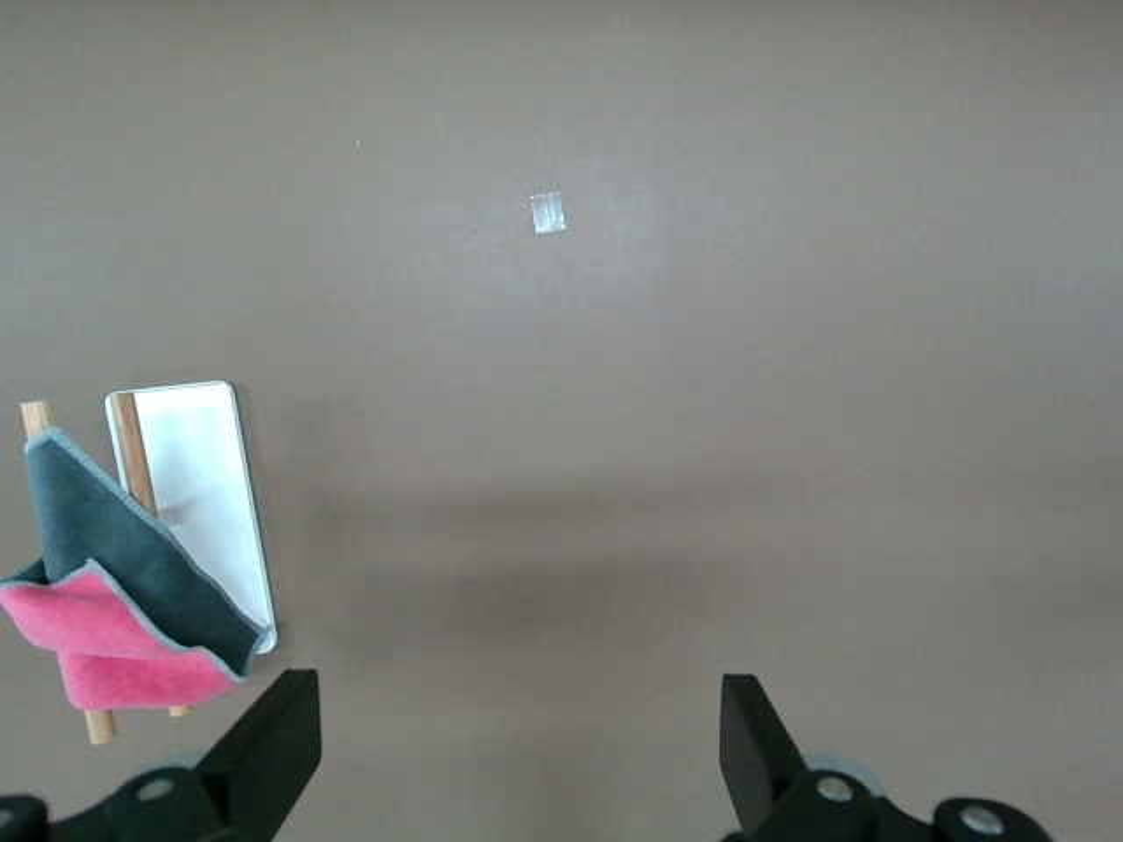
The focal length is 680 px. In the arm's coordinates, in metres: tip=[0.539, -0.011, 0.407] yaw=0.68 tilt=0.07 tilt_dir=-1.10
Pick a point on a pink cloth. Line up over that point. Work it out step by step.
Pink cloth: at (118, 665)
Going straight down, the gripper lands at: (562, 424)
Offset right in the image ~ -0.304 m
Offset up in the image ~ -0.141 m
Image right, in the arm's axes = (cos(yaw), sin(yaw)) = (cos(0.68), sin(0.68)) = (0.778, 0.629)
Image up, in the arm's axes = (-sin(yaw), cos(yaw)) = (-0.629, 0.778)
Move = offset right * image right + offset up * image up = -0.304 * (0.778, 0.629) + (-0.141) * (-0.629, 0.778) = (-0.148, -0.301) m
New position = tip + move = (0.539, -0.011) + (-0.148, -0.301) = (0.391, -0.312) m
Distance to move = sqrt((-0.148)**2 + (-0.301)**2) = 0.335 m
Already lined up (within 0.02 m)? 0.335 >= 0.02, so no
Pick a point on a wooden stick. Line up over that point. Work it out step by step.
Wooden stick: at (37, 413)
Going straight down, the gripper lands at: (562, 424)
Offset right in the image ~ -0.338 m
Offset up in the image ~ 0.033 m
Image right, in the arm's axes = (cos(yaw), sin(yaw)) = (cos(0.68), sin(0.68)) = (0.778, 0.629)
Image up, in the arm's axes = (-sin(yaw), cos(yaw)) = (-0.629, 0.778)
Move = offset right * image right + offset up * image up = -0.338 * (0.778, 0.629) + 0.033 * (-0.629, 0.778) = (-0.284, -0.187) m
New position = tip + move = (0.539, -0.011) + (-0.284, -0.187) = (0.255, -0.198) m
Distance to move = sqrt((-0.284)**2 + (-0.187)**2) = 0.340 m
Already lined up (within 0.02 m)? 0.340 >= 0.02, so no
